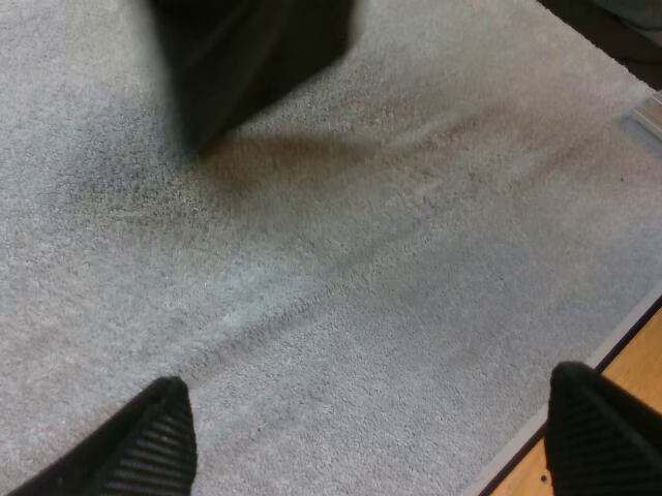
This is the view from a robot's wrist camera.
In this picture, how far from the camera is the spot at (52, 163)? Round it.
Roughly 0.40 m.
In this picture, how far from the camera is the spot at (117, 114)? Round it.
Roughly 0.43 m.
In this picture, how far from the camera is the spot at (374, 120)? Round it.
Roughly 0.49 m.
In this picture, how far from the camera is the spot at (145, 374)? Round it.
Roughly 0.33 m.
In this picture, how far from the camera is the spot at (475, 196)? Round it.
Roughly 0.47 m.
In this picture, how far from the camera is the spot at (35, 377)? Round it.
Roughly 0.32 m.
